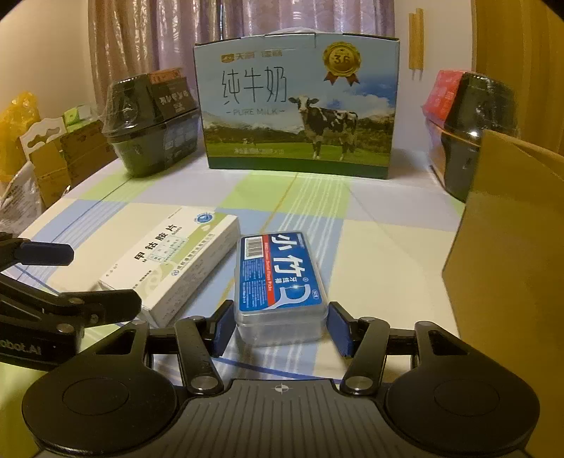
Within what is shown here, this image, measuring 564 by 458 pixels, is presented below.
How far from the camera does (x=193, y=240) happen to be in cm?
20.7

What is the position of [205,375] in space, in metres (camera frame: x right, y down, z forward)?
(-0.019, 0.034, 0.061)

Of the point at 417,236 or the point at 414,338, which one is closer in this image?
the point at 414,338

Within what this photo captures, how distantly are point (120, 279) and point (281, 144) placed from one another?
0.264 metres

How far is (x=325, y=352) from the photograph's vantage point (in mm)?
153

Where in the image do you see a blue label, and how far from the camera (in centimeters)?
[280, 282], 14.0 centimeters

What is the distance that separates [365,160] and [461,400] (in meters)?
0.330

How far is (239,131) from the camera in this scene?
1.124 ft

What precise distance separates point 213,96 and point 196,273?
259mm

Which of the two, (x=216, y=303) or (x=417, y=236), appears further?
(x=417, y=236)

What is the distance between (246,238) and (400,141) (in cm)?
98.8

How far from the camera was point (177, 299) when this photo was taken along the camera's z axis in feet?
0.578

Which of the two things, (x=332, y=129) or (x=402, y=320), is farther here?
(x=332, y=129)

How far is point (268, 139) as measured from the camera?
342 mm

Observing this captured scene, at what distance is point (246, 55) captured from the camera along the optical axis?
0.272 m

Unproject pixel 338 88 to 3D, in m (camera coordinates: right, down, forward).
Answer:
(0.071, -0.190, 0.278)

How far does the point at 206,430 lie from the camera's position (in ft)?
0.136

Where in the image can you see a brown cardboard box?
(511, 264)

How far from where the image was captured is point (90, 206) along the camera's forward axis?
12.98 inches
